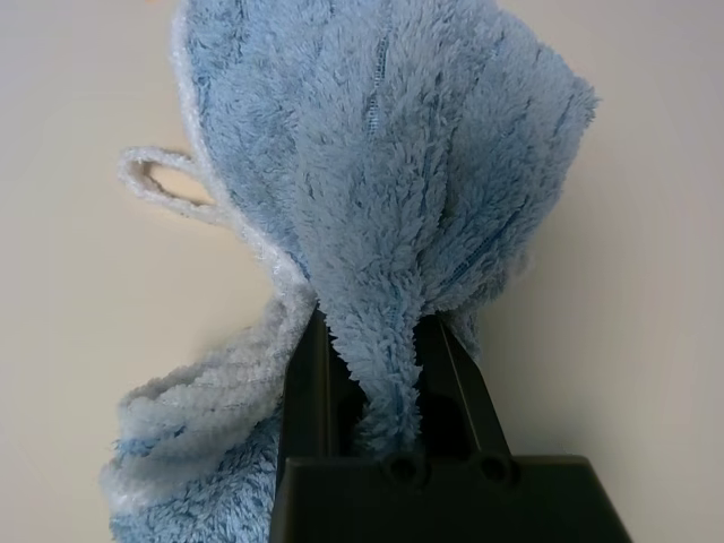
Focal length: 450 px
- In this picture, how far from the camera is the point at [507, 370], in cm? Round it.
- 17 cm
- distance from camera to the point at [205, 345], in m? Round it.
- 0.18 m
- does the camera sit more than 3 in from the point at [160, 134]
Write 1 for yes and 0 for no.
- 1
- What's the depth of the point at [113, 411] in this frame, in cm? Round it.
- 17 cm
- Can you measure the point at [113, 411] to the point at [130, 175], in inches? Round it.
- 4 in
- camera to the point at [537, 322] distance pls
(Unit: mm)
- 171 mm
